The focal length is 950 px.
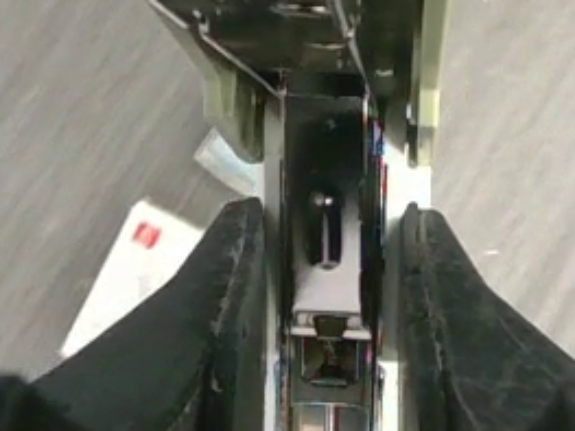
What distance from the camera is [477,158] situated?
1.113ft

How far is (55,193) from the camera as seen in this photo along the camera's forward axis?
335 mm

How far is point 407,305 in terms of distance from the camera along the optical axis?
103 millimetres

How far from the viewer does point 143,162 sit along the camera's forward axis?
1.100ft

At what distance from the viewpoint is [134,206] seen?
33.6cm

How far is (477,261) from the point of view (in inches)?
13.43

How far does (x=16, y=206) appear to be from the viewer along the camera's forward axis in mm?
334

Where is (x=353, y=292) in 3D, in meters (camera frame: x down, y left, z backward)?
(0.010, -0.009, -0.126)

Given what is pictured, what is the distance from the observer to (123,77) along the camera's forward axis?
0.33m

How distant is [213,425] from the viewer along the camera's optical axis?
0.215ft

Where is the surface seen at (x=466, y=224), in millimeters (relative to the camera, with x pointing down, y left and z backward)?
(3, -65, -340)
